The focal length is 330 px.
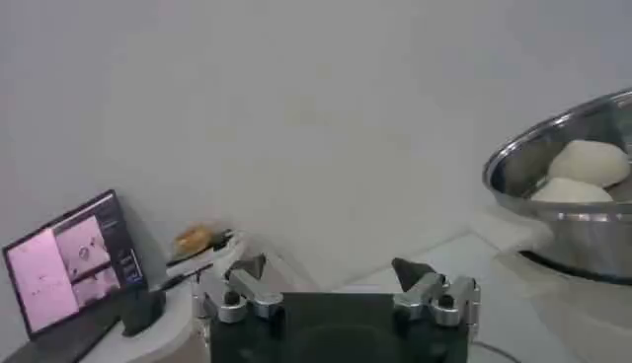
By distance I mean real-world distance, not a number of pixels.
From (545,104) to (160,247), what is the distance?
89.3cm

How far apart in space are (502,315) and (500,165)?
0.225 m

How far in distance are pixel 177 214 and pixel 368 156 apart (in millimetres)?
463

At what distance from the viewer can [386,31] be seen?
2.017 feet

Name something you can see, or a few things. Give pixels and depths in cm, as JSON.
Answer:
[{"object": "steamer", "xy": [567, 208], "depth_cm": 25.9}]

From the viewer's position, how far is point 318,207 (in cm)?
72.6

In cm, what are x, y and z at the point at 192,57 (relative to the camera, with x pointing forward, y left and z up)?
(67.1, 25.2, 25.7)

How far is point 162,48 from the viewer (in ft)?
2.207

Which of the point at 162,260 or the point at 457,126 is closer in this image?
the point at 457,126

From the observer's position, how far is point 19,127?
0.750 metres

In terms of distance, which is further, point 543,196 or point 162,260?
point 162,260

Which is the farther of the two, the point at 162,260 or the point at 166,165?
the point at 162,260

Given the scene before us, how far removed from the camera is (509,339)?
43.0 centimetres

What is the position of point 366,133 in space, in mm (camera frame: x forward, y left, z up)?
(673, -109, 100)

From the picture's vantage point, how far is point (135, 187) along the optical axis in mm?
758

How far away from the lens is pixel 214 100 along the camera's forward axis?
68.8 centimetres

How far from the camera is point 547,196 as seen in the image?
329 millimetres

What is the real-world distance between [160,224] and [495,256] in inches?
27.66
